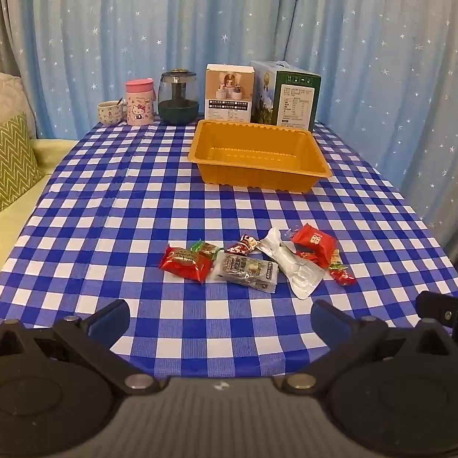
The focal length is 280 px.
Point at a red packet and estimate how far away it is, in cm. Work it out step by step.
Location: (185, 263)
Opposite edges: (163, 255), (209, 271)
Apparent size = √((209 - 163)² + (271 - 255)²) = 49 px
Real size ≈ 6.5 cm
Depth = focal length · real size / apparent size = 280 · 6.5 / 49 = 37.1 cm
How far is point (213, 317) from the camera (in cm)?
32.4
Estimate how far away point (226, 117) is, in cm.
74.7
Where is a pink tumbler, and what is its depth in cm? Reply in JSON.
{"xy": [140, 89], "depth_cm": 71.8}
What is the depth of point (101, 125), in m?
0.789
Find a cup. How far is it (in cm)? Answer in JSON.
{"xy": [111, 109], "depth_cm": 74.8}
